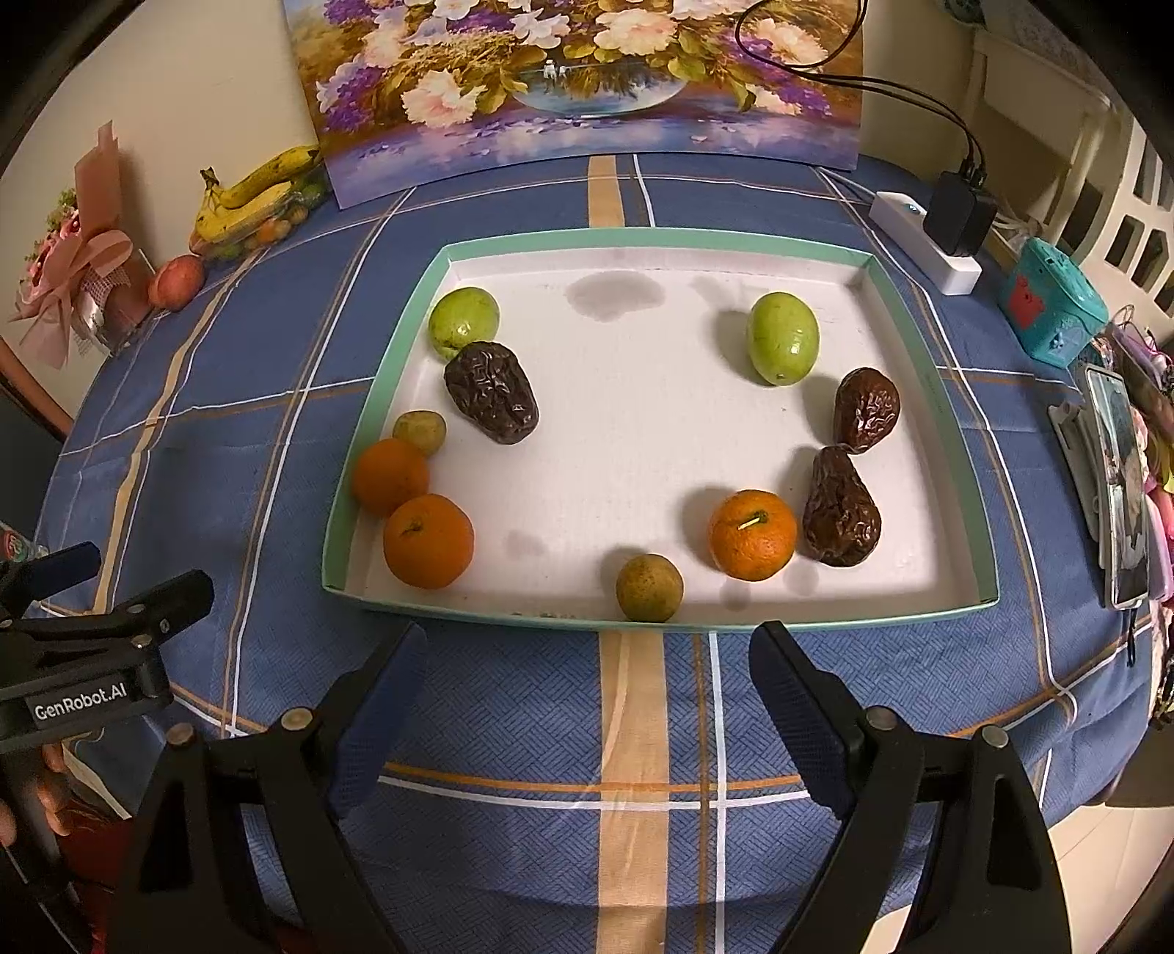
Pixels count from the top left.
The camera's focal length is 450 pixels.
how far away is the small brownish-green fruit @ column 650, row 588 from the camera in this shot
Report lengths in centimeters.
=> 15.8
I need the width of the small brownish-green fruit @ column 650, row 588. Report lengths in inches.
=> 1.0
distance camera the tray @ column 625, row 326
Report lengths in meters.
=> 0.242
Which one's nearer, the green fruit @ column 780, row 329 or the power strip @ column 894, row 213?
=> green fruit
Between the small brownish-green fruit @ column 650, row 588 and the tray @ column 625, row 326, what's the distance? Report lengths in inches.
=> 6.1
